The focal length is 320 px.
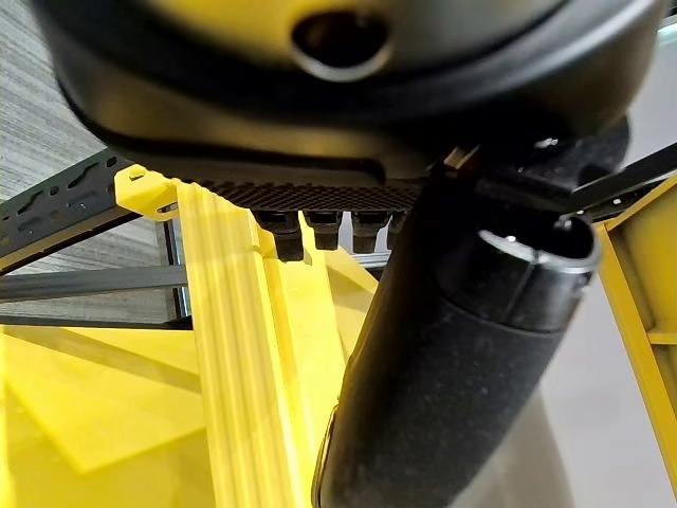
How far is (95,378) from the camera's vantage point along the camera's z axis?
43.6 cm

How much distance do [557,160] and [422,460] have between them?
6.1 centimetres

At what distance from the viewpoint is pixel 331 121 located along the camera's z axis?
0.152 feet

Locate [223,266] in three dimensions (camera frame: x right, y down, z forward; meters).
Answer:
(-0.070, 0.000, 0.171)

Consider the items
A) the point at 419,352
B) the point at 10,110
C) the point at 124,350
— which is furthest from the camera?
the point at 10,110

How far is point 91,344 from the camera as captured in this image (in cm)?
44.5

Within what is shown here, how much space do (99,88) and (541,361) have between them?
0.262 feet

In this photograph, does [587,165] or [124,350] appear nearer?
[587,165]

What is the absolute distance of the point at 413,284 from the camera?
0.058 meters

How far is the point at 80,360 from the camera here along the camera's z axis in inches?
16.80

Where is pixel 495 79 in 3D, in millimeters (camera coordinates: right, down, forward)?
(18, -24, 41)

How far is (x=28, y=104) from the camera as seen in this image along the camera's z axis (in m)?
0.624

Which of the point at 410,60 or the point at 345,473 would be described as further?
the point at 345,473

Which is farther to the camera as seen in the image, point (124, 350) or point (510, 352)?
point (124, 350)

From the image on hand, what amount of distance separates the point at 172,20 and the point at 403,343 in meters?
0.058

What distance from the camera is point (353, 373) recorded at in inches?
2.93

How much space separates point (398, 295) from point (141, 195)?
7.51 inches

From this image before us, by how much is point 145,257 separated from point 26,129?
32.2cm

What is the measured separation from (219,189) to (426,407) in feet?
0.219

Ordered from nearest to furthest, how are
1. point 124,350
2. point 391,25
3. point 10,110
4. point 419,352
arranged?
point 391,25 < point 419,352 < point 124,350 < point 10,110

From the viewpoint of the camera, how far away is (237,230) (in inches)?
7.04

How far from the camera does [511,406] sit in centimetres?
5.8

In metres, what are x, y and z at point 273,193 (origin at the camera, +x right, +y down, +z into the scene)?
(-0.020, -0.018, 0.078)
